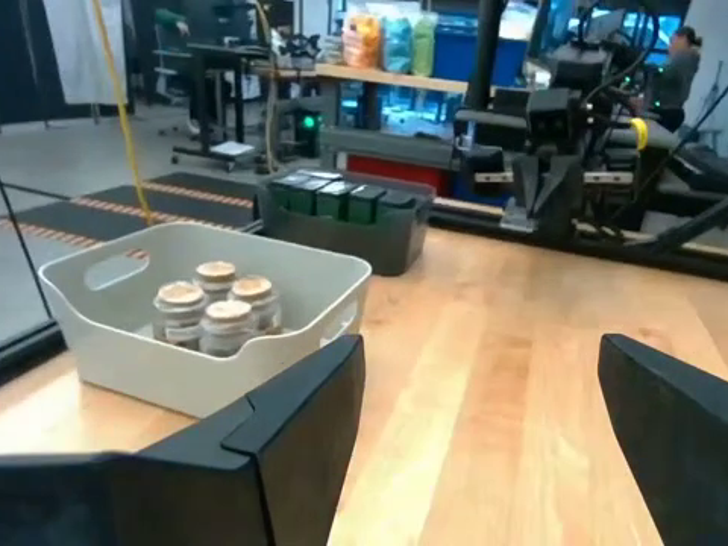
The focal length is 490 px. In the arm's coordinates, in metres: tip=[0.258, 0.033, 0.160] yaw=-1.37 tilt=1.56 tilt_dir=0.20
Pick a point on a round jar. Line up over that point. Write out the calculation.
Round jar: at (228, 317)
Going straight down, the gripper lands: below the image
Error right in the image ≈ -0.139 m
Error up in the image ≈ 0.205 m
Image right, in the arm's axes = (cos(yaw), sin(yaw)) = (cos(-1.37), sin(-1.37)) = (0.199, -0.980)
Image up, in the arm's axes = (-sin(yaw), cos(yaw)) = (0.980, 0.199)
Move = error right * image right + error up * image up = -0.139 * (0.199, -0.980) + 0.205 * (0.980, 0.199) = (0.173, 0.177) m
Goal = tip + move = (0.258, 0.033) + (0.173, 0.177) = (0.431, 0.210) m
Distance to move = sqrt(0.173^2 + 0.177^2) = 0.248 m
Lined up already (within 0.02 m)? 0.248 >= 0.02, so no
